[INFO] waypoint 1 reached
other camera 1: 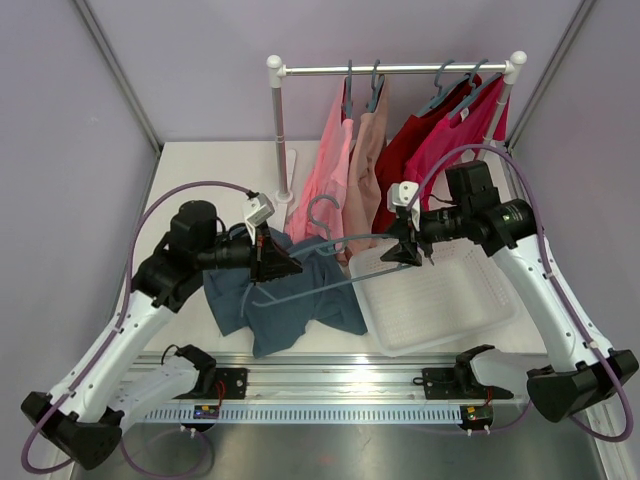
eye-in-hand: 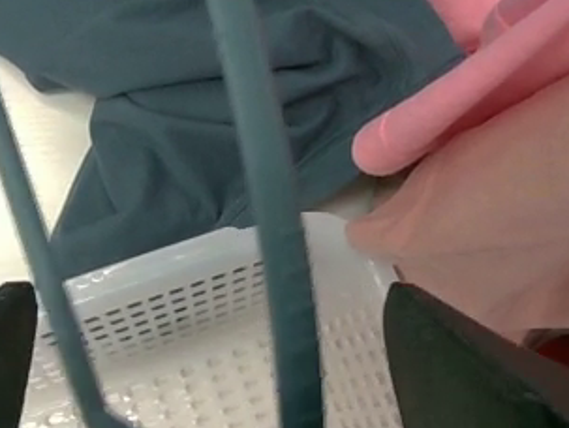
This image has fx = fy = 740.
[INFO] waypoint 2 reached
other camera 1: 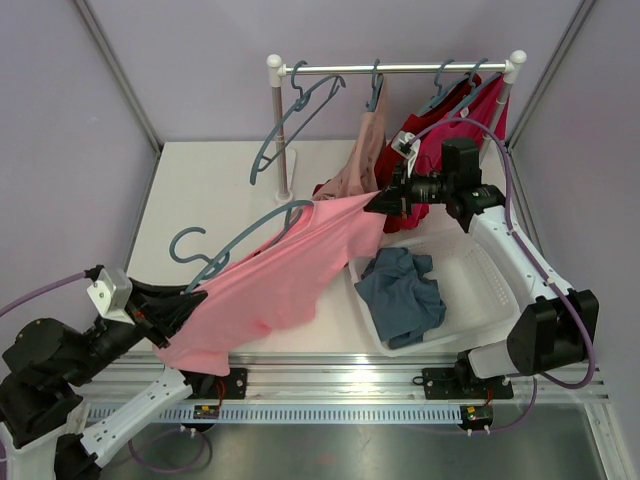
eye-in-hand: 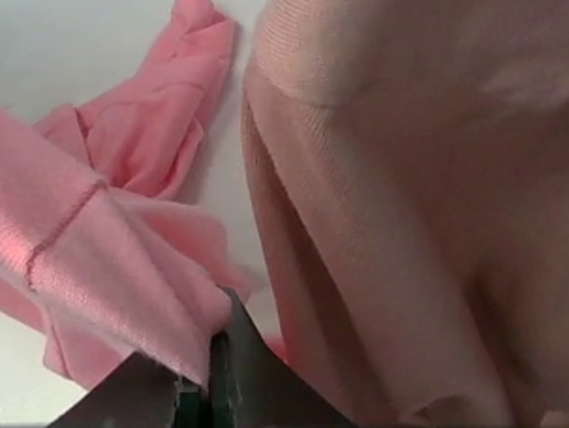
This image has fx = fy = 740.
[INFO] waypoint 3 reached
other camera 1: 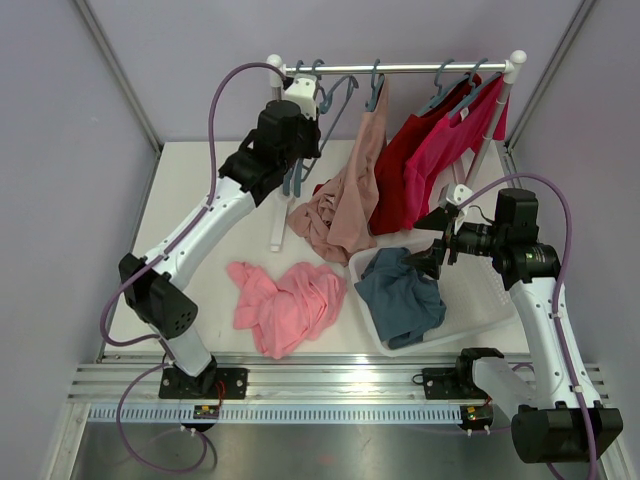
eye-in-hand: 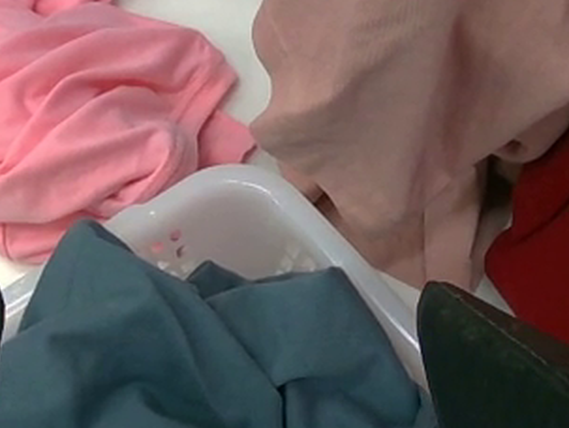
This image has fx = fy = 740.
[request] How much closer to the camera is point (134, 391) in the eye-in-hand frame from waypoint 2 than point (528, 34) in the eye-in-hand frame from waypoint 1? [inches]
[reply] 5.4
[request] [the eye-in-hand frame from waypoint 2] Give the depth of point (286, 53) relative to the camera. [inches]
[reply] 4.8
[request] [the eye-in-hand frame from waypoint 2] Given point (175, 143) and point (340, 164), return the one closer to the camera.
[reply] point (340, 164)
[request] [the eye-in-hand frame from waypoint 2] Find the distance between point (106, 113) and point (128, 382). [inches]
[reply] 17.1
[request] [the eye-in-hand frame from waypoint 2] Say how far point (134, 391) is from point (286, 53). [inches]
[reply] 2.4
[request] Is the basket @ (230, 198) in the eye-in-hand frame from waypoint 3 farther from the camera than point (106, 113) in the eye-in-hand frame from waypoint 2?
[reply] No
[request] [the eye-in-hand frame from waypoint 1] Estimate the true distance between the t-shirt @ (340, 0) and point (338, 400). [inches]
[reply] 8.6
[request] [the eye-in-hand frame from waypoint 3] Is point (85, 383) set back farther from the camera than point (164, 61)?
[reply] No
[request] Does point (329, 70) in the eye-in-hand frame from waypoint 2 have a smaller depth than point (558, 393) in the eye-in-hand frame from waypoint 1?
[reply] No
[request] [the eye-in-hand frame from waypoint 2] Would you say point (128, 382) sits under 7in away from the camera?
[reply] Yes
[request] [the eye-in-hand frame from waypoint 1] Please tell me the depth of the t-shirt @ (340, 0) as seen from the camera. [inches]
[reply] 15.9
